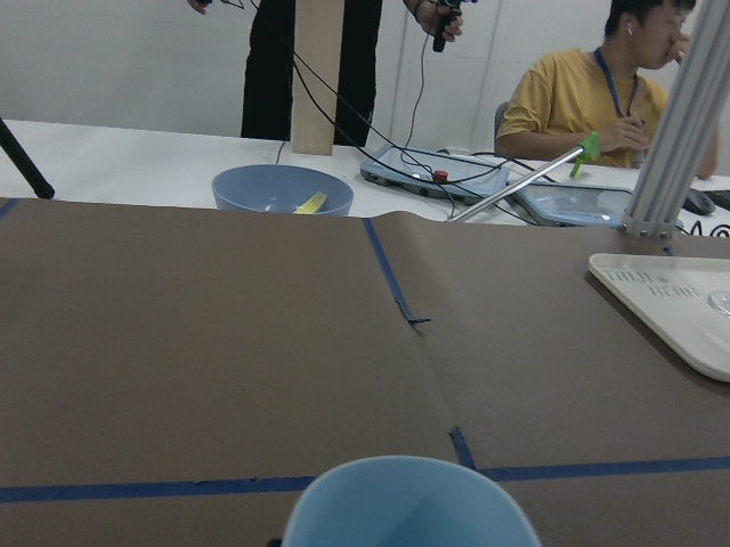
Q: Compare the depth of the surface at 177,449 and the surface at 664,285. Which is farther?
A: surface at 664,285
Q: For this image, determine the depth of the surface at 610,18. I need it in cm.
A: 152.0
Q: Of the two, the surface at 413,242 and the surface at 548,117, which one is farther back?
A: surface at 548,117
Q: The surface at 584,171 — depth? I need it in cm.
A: 137.8
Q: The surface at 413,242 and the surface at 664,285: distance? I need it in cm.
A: 28.8
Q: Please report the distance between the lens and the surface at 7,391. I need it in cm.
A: 34.3
